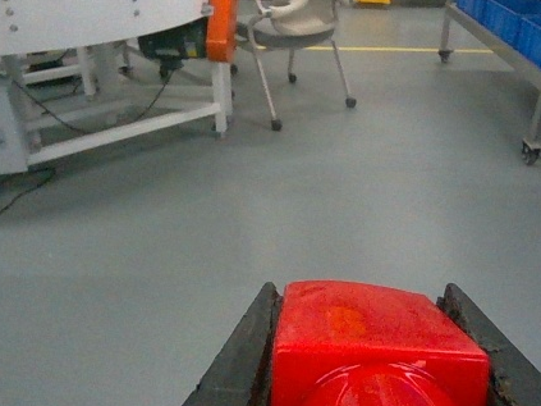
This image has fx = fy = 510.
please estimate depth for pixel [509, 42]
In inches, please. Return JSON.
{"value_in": 96.8}
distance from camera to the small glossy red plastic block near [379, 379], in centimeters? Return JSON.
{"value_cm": 7.1}
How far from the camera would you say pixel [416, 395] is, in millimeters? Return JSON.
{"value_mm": 68}
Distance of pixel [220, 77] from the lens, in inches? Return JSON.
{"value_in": 92.8}
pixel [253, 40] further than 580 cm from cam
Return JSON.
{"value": false}
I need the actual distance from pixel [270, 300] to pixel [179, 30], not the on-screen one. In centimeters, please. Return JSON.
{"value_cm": 217.5}
